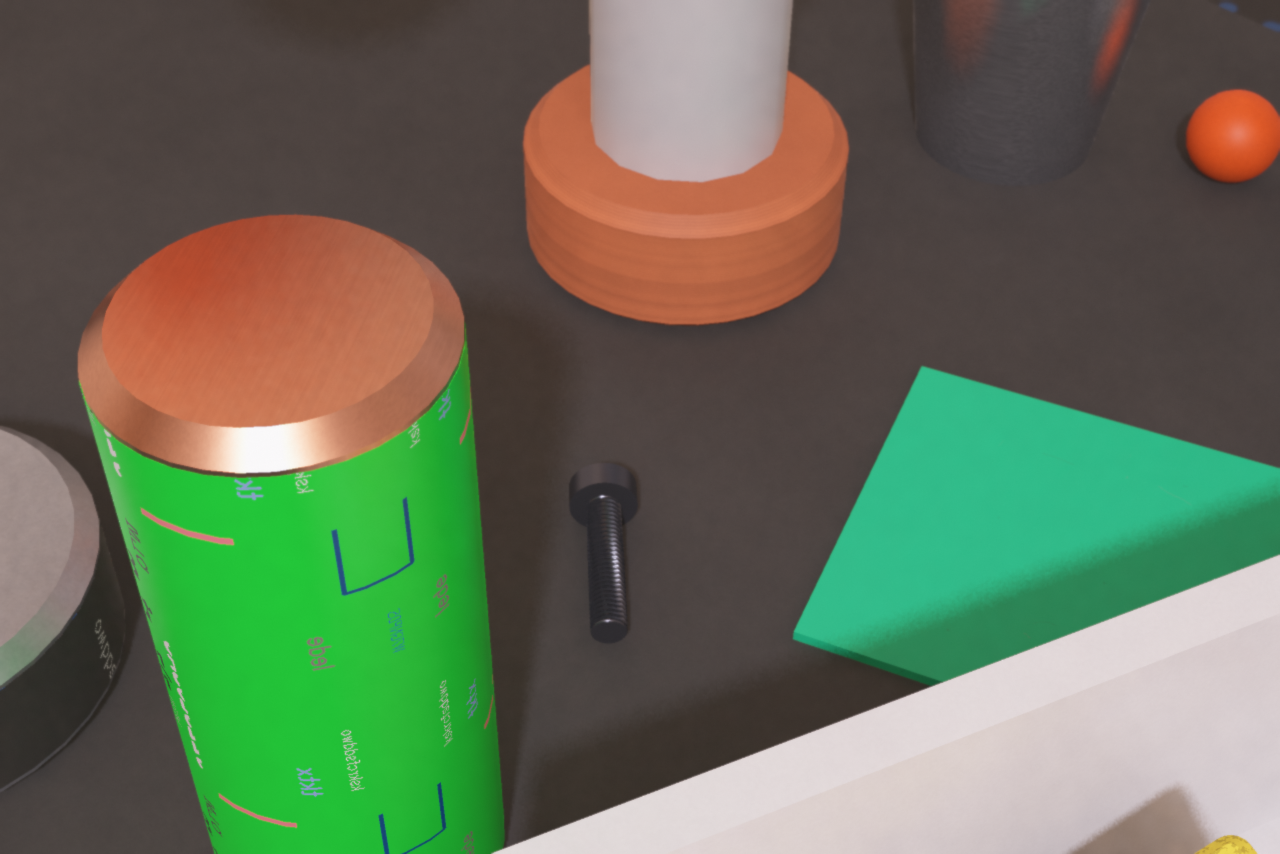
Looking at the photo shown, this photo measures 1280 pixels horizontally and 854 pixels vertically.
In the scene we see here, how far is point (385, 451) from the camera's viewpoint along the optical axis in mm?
232

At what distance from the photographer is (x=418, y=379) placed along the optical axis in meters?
0.23

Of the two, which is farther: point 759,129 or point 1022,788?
point 759,129

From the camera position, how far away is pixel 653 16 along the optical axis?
0.40m

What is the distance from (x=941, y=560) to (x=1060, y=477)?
0.04m

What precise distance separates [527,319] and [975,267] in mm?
119

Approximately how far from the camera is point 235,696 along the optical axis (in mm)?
261

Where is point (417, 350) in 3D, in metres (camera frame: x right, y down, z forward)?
(-0.030, -0.010, 0.237)

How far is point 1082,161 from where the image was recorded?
0.50 metres

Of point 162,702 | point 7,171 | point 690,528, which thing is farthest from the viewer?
point 7,171

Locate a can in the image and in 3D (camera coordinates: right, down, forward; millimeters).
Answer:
(306,533), at (-44, 14, 235)

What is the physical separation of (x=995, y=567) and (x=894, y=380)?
6.5 centimetres

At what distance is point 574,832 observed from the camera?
251mm

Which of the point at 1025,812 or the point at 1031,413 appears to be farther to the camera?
the point at 1031,413

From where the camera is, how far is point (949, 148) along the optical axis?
490mm

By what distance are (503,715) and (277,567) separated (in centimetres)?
12.8

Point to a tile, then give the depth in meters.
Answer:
[1024, 530], 0.393 meters

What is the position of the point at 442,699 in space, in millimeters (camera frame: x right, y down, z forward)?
(-31, 43, 275)

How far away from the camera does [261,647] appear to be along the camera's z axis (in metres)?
0.25
